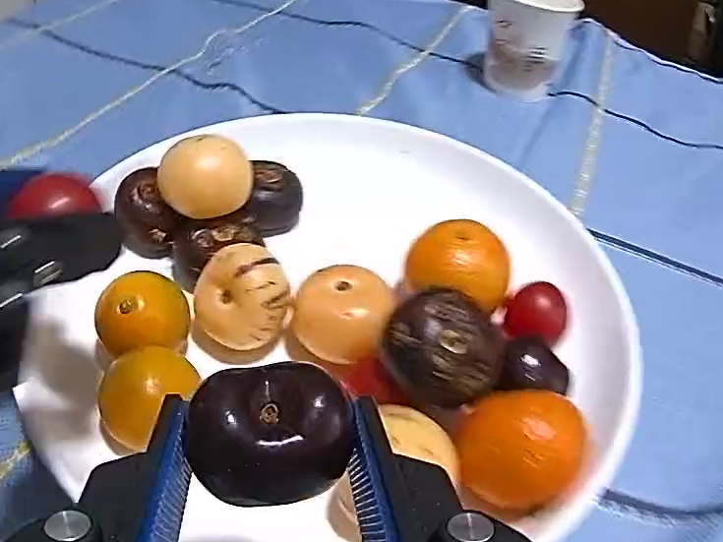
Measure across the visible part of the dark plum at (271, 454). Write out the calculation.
Actual size ~ 2.6 cm
Endpoints: (261, 366), (278, 505)
Size in the image = sqrt((278 - 261)**2 + (505 - 366)**2) = 140 px
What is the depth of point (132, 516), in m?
0.080
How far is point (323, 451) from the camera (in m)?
0.104
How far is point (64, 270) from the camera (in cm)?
13.8
